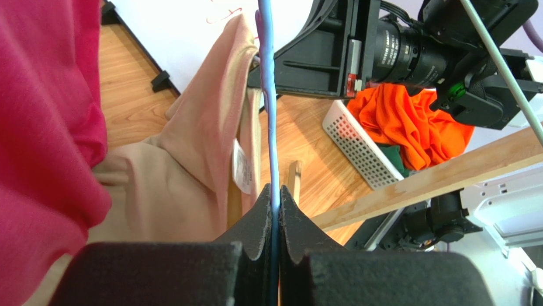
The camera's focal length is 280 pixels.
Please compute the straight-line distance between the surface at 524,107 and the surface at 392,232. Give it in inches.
16.6 in
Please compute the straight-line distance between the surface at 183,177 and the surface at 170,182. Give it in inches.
0.7 in
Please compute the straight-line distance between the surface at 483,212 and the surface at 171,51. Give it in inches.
22.5 in
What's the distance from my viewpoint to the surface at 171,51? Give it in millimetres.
469 mm
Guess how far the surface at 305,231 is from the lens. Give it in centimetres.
8.7 cm
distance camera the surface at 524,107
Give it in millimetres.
200 mm
